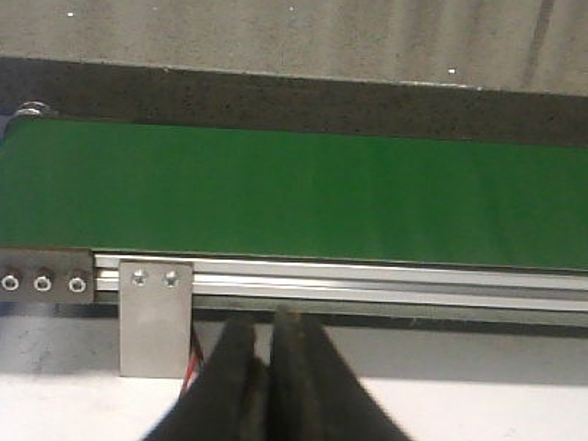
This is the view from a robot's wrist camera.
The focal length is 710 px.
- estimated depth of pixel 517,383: 37.9 centimeters
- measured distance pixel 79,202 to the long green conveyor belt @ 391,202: 16.5 centimeters
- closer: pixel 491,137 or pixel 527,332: pixel 527,332
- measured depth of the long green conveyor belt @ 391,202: 39.0 centimeters
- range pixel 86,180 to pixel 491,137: 29.6 centimeters
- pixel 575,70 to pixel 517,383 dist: 29.4 centimeters
